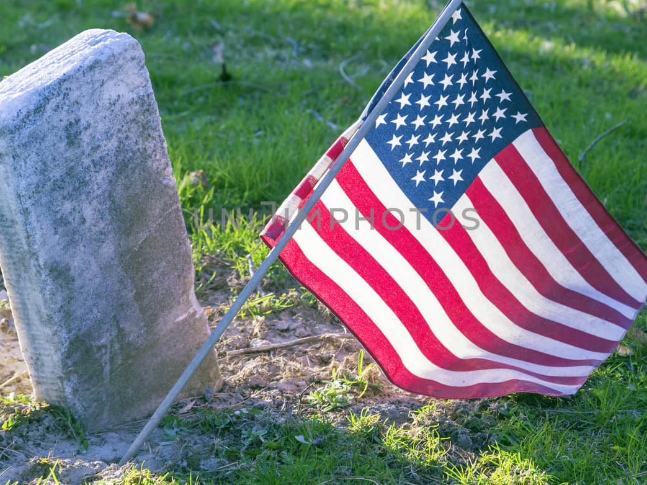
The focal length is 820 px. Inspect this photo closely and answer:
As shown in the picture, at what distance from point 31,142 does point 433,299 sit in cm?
155

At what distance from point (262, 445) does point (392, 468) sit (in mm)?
473

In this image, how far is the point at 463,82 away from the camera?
2.96 meters

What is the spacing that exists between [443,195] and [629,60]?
392 centimetres

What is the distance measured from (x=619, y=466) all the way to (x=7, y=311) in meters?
2.64

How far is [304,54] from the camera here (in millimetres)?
6430

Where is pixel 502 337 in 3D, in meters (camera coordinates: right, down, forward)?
(0.71, 0.38, 3.25)

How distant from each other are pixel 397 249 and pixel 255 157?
1.90 meters

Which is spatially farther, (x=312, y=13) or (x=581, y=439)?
(x=312, y=13)

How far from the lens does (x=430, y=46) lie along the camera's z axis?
2.85 metres

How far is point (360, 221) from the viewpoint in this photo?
2.92 m

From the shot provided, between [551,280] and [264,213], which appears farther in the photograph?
[264,213]

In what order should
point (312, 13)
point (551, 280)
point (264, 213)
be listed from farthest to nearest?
point (312, 13)
point (264, 213)
point (551, 280)

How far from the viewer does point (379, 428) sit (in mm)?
3043

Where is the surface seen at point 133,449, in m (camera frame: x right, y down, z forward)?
(-0.64, 0.70, 2.77)

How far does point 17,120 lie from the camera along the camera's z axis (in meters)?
2.39

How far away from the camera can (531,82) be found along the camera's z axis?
5.90 m

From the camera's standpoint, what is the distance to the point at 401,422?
3098 mm

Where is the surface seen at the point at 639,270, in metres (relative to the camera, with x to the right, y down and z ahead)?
(1.33, 0.12, 3.42)

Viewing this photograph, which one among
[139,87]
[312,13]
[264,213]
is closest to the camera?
[139,87]

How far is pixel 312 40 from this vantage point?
6.61m

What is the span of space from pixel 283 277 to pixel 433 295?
110 cm
